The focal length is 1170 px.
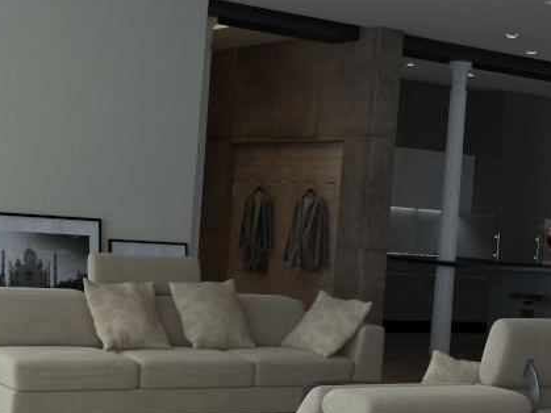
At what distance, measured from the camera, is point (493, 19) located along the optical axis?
966 cm

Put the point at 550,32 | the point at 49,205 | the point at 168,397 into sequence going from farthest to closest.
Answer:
the point at 550,32 → the point at 49,205 → the point at 168,397

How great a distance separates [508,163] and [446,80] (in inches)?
54.9

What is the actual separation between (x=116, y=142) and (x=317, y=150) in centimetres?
278

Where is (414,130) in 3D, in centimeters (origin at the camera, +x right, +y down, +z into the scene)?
(168, -91, 1418)

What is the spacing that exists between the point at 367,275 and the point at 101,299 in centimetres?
384

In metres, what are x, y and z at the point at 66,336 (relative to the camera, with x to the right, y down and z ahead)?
(-1.25, 0.78, 6.94)

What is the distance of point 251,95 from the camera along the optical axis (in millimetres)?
12021

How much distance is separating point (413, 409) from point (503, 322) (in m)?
0.67

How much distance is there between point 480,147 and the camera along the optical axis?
14731 millimetres

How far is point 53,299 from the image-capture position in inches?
276

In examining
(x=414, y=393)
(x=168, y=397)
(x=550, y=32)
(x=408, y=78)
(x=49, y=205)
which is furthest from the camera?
(x=408, y=78)

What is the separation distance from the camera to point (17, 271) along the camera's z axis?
8.44 metres

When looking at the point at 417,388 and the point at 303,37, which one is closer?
the point at 417,388

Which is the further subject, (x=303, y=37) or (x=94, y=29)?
(x=303, y=37)

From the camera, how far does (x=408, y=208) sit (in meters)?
14.7

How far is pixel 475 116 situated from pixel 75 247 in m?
7.37

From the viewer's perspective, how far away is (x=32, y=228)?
855cm

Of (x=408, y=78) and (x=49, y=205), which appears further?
(x=408, y=78)

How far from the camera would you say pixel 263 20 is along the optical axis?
32.9 feet

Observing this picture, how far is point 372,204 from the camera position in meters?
10.4

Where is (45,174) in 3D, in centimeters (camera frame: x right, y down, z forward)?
(-172, -24, 862)

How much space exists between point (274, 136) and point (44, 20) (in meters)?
3.57
